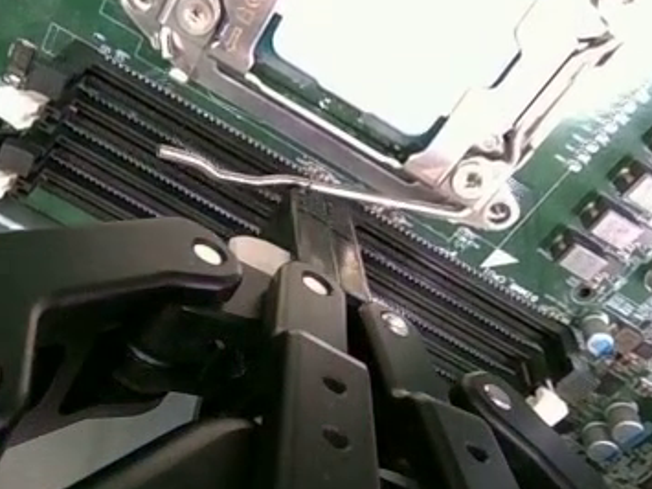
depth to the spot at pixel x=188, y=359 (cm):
11.0
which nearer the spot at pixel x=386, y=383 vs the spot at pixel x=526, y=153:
spot at pixel x=386, y=383
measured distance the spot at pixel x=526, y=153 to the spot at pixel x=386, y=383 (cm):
7.5
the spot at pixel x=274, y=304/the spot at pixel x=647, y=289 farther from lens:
spot at pixel x=647, y=289
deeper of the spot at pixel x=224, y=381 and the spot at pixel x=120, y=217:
spot at pixel x=120, y=217
